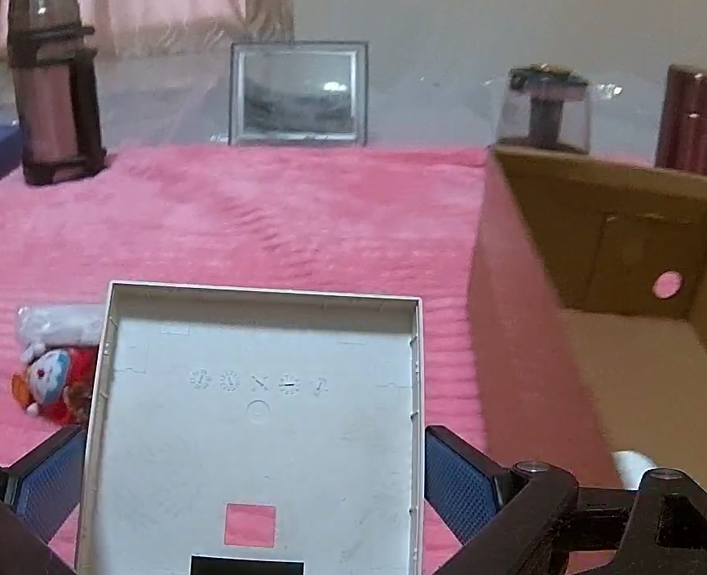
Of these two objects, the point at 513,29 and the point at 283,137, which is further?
the point at 513,29

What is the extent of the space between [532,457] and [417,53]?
133.4 cm

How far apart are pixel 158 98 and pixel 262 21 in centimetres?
88.4

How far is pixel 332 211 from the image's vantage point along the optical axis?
64.7cm

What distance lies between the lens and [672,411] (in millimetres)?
385

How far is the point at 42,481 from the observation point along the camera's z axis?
96 millimetres

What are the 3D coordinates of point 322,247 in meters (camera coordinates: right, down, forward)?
(-0.029, -0.038, 0.575)

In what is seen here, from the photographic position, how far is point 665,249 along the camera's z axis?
453 millimetres

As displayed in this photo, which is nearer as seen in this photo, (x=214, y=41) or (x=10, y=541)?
(x=10, y=541)

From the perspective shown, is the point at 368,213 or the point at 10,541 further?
the point at 368,213

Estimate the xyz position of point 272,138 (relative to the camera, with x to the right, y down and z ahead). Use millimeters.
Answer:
(-121, -230, 915)

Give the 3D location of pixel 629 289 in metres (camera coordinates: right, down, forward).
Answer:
(0.232, 0.002, 0.474)

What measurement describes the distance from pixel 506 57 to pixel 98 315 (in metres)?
1.302

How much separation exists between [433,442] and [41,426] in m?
0.323

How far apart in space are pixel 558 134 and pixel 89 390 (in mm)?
613

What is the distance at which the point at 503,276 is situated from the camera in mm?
346

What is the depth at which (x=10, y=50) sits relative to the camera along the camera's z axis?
69.4 centimetres

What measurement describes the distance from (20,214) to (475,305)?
55.3cm

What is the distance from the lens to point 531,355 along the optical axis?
271 millimetres

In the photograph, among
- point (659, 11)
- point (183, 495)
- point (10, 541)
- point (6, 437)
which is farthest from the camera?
point (659, 11)

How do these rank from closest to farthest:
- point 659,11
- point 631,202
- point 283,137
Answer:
1. point 631,202
2. point 283,137
3. point 659,11

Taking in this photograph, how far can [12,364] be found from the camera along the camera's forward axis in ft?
1.358

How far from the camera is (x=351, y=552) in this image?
4.99 inches
